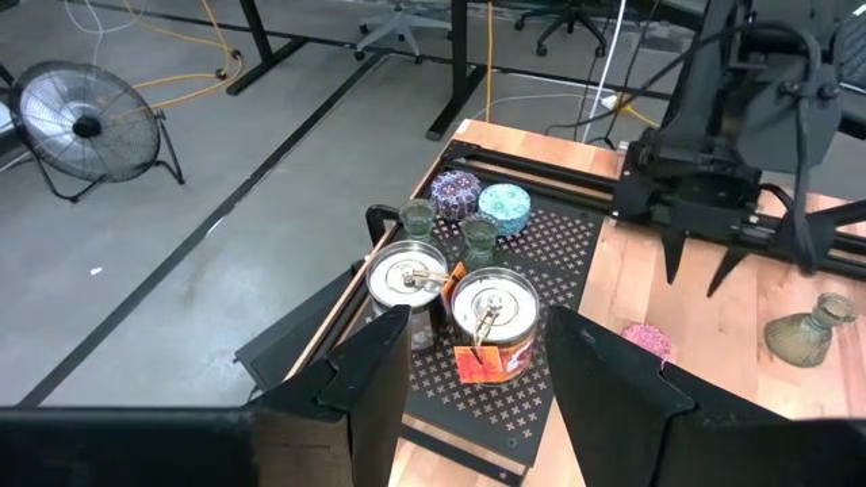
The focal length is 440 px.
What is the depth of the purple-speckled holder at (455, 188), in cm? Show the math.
Real size: about 5.7 cm
Edge pixels: (432, 195), (478, 195)
Apparent size = 478 - 432 = 46 px
Depth = focal length * real size / apparent size = 440 * 5.7 / 46 = 54.5 cm
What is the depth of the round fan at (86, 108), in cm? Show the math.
Real size: about 48.9 cm
Edge pixels: (86, 65), (86, 179)
Apparent size = 179 - 65 = 114 px
Depth = focal length * real size / apparent size = 440 * 48.9 / 114 = 188.7 cm
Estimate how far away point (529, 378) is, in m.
0.426
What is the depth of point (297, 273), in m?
1.738
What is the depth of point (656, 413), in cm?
6.1
